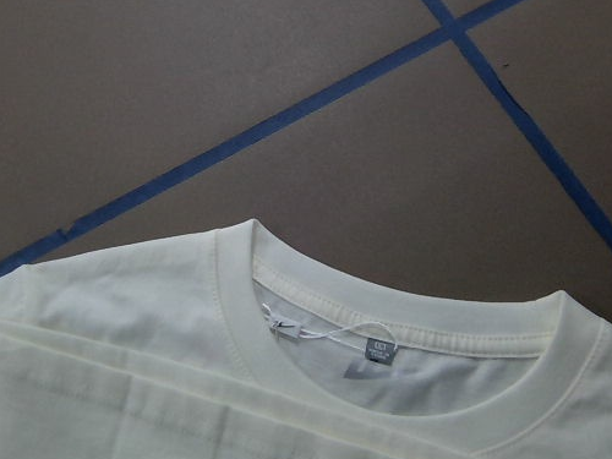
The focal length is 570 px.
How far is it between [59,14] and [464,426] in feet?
1.168

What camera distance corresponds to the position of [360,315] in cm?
30.0

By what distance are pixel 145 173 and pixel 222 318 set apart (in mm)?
101

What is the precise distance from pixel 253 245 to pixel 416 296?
3.63 inches

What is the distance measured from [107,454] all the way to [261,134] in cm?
19.3

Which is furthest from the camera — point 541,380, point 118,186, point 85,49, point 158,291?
point 85,49

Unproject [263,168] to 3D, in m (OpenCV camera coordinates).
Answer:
(-0.025, -0.036, 0.330)

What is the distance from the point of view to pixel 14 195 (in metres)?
0.335

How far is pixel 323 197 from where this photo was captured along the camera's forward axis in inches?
12.67

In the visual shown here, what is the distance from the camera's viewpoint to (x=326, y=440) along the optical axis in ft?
0.929

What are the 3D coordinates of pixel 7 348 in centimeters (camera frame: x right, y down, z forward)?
(-16.1, 6.4, 30.3)

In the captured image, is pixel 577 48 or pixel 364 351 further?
pixel 577 48

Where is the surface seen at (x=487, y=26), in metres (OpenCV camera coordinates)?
(0.111, -0.125, 0.348)

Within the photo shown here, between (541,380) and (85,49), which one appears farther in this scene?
(85,49)

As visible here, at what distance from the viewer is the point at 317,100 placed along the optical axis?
34.0cm

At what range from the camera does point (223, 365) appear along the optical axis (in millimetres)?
296

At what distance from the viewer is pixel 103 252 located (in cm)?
31.3

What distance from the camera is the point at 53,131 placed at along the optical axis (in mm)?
346

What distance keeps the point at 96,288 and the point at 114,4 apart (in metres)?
0.195

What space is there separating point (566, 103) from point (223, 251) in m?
0.214

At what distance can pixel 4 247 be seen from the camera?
1.064 ft

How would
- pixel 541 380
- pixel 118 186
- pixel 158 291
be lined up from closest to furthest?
pixel 541 380 → pixel 158 291 → pixel 118 186
